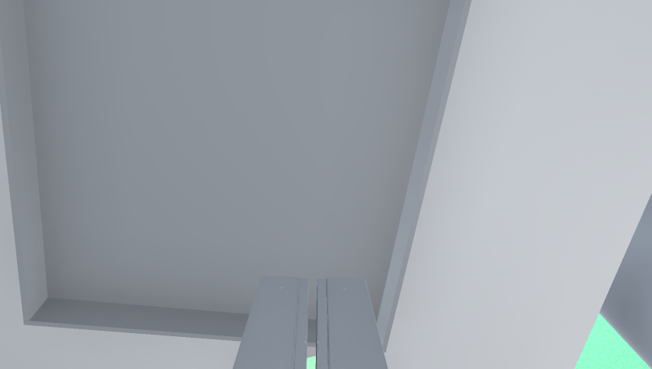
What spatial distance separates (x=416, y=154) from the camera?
0.216 meters

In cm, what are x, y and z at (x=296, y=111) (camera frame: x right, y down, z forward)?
(-1.3, -3.2, 20.7)

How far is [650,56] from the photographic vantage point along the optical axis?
21.0cm

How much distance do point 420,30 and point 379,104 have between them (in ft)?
0.112

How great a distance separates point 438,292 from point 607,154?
0.347 ft

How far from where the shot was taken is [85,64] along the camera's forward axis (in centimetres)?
19.5

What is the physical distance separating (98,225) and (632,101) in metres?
0.251

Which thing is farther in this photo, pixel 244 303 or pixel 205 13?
pixel 244 303

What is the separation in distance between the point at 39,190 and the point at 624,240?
0.284 meters

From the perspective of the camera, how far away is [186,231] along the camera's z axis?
22.6 cm

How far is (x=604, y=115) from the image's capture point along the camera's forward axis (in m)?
0.219

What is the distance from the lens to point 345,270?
0.239m

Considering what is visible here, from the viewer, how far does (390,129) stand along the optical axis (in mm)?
213

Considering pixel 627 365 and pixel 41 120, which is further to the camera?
pixel 627 365

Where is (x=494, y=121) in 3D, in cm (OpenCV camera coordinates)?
(7.6, -2.9, 21.7)

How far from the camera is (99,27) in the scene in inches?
7.47

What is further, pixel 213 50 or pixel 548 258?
pixel 548 258
